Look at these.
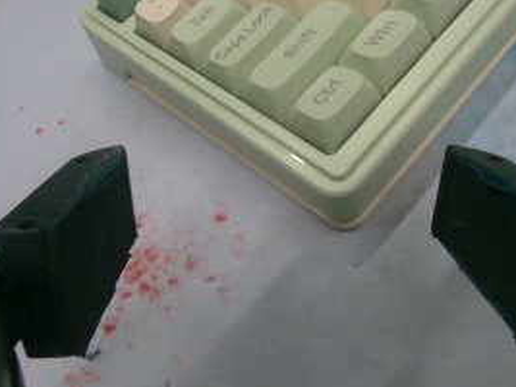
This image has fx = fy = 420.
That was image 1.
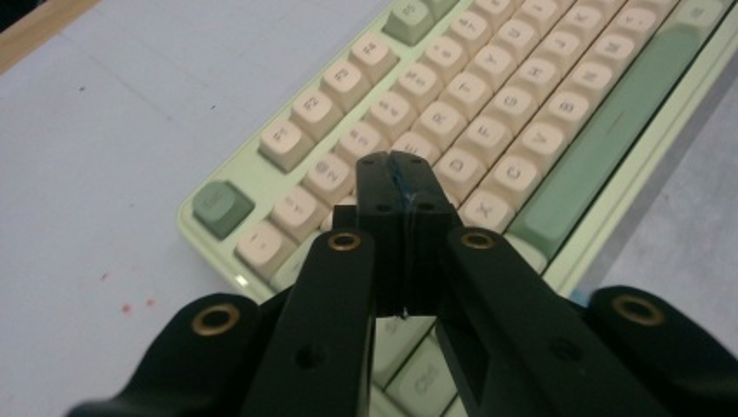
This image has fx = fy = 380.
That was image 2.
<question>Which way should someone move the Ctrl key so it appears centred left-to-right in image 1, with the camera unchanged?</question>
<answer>Left</answer>
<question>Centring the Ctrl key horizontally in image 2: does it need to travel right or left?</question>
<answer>Right</answer>
